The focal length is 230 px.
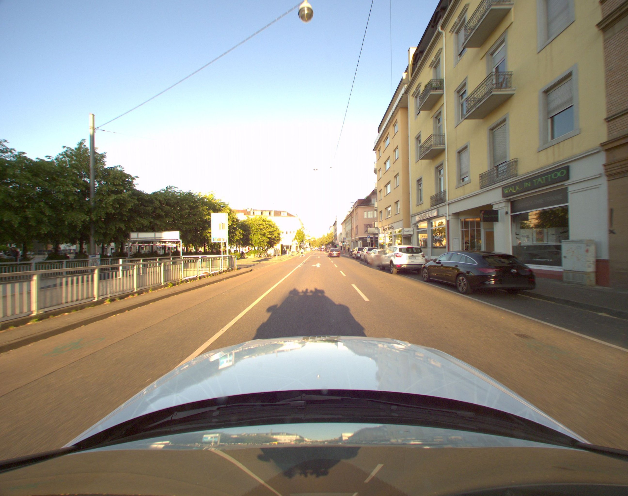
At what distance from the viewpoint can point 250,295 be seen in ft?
25.8

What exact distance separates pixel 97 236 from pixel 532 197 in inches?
992

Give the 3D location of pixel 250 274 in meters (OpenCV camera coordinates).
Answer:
(-4.45, 1.78, 15.49)

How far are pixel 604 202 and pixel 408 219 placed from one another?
18.3m

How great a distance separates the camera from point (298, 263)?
2383 centimetres

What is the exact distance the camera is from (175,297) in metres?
7.83

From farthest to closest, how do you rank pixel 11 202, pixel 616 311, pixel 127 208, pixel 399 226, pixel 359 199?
pixel 359 199 → pixel 399 226 → pixel 127 208 → pixel 11 202 → pixel 616 311

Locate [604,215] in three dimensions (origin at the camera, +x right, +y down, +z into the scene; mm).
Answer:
(9187, -999, 7555)

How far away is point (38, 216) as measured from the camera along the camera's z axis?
518 inches

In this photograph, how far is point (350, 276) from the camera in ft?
39.7

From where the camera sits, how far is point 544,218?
13.0 metres

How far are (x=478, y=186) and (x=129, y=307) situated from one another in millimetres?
16791

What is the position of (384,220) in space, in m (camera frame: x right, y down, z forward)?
(9.34, -3.73, 33.27)

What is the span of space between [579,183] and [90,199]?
2895cm

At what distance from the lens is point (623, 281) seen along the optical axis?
278 inches

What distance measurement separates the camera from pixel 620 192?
23.2 feet

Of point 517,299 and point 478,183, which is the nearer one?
point 517,299

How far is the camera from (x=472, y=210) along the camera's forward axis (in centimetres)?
1552

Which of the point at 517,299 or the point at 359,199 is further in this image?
the point at 359,199

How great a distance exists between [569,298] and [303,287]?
7.80m

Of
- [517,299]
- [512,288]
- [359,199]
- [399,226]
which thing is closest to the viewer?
[517,299]

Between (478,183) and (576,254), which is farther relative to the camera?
(478,183)

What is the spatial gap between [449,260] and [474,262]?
1.17 m
